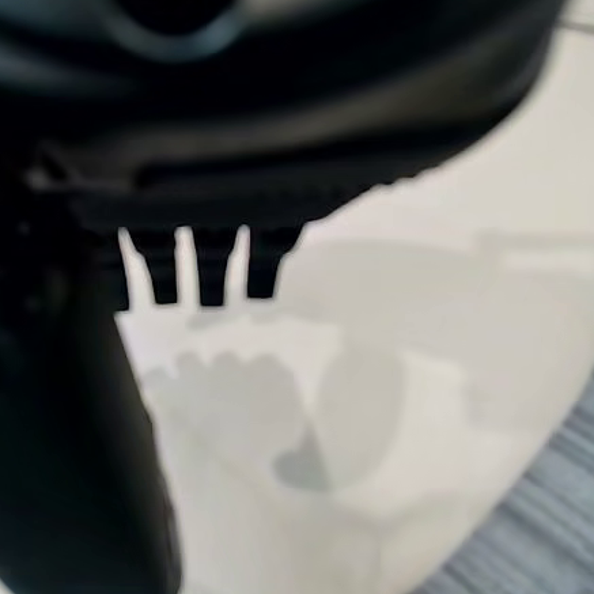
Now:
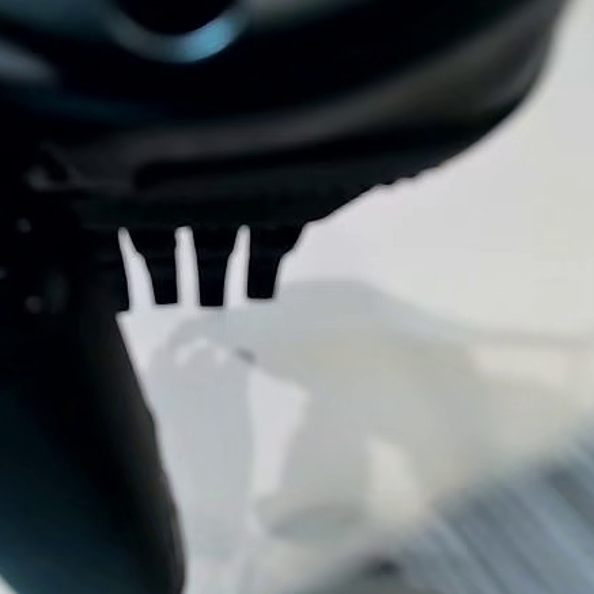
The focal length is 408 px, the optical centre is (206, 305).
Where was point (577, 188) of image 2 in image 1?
[206, 503]
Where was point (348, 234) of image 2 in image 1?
hidden
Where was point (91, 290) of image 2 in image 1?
on the gripper
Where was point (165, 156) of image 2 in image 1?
on the gripper
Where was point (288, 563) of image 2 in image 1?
out of view
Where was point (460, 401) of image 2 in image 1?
out of view
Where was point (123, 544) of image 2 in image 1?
on the gripper
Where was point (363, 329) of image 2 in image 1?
out of view
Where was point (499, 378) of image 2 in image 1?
out of view
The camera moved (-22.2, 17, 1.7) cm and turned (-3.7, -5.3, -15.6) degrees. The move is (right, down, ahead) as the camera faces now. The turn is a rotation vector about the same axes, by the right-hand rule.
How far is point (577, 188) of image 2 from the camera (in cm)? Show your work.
Match in image 1: (206, 503)
Lens distortion: small
Corrected for the turn = (206, 503) rotated by (3.7, 5.3, 15.6) degrees = (195, 469)
Parallax in x = 195 - 577 = -382 px
Pixels from centre = 195 - 206 = -11 px
Depth = (focal length * move right - pixels from centre * move ahead) / parallax = (408 * (-22.2) - (-11) * 1.7) / (-382) = (-9057.6 - (-18.7)) / (-382) = -9038.9 / (-382) = 23.7 cm
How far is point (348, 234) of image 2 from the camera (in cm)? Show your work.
Match in image 1: hidden, so can't triangulate
Depth: about 26.9 cm
